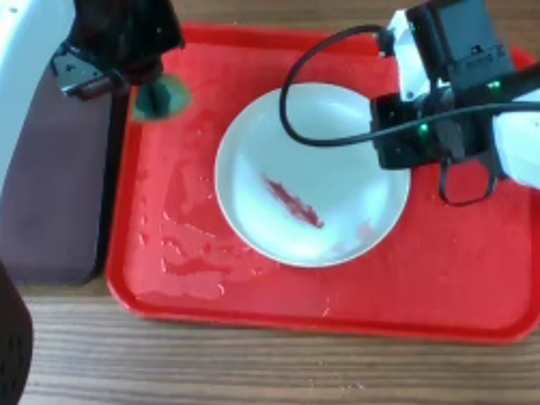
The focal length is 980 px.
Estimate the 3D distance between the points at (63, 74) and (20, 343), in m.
0.284
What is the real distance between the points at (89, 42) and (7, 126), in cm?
18.8
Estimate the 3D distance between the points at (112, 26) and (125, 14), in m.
0.017
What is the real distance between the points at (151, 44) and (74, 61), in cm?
6.2
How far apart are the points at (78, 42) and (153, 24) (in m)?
0.071
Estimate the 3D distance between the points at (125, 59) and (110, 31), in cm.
4.5
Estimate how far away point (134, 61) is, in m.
0.735
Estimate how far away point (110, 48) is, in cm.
70.7
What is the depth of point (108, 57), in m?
0.718
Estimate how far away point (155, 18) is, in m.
0.739
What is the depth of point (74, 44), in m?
0.691
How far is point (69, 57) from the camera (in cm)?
74.5
